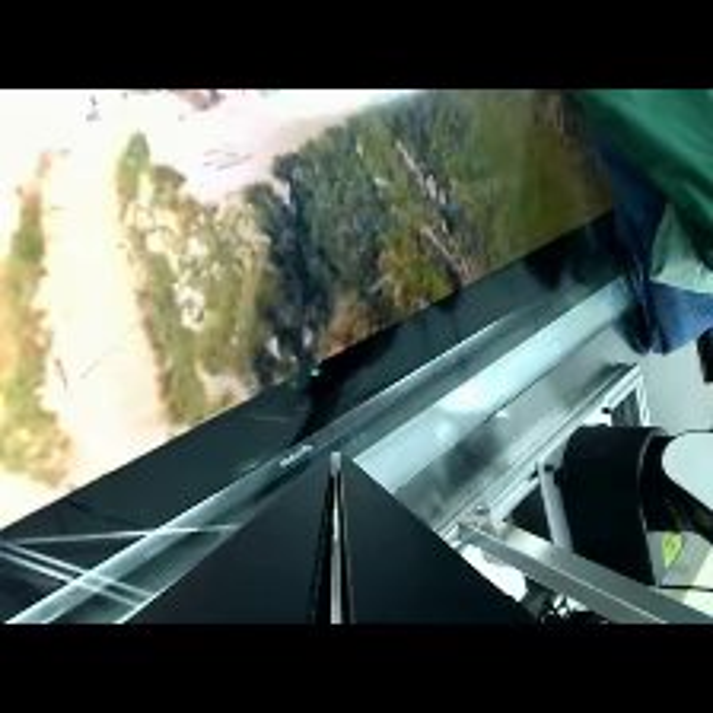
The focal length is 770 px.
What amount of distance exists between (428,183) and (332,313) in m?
0.156

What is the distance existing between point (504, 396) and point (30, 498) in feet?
1.337

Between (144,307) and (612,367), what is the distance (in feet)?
1.890

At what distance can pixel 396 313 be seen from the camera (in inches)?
23.24

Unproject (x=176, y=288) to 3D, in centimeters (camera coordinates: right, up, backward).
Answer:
(-9.1, 4.7, -44.8)

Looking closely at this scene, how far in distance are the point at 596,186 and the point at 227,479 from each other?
560mm

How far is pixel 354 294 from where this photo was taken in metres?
0.557

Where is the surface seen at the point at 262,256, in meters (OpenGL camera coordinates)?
(-0.045, 0.073, -0.495)

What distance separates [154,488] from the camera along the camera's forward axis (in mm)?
437

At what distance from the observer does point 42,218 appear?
39.1 cm

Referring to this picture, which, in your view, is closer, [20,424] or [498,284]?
[20,424]

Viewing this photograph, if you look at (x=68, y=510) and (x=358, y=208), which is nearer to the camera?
(x=68, y=510)

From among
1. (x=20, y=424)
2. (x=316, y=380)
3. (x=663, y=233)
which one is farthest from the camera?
(x=663, y=233)

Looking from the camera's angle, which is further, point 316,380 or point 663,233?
point 663,233

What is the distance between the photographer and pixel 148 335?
43.4cm

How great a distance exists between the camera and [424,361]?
0.615 meters

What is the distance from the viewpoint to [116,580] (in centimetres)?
41.7

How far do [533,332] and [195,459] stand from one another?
0.385 metres

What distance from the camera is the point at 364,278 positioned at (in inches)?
22.21

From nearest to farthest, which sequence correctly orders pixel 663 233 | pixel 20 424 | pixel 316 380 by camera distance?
pixel 20 424 → pixel 316 380 → pixel 663 233

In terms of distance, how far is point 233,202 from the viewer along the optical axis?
0.479 metres

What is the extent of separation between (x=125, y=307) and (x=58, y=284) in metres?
0.040

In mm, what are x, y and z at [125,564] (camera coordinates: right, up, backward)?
(-114, -108, -421)
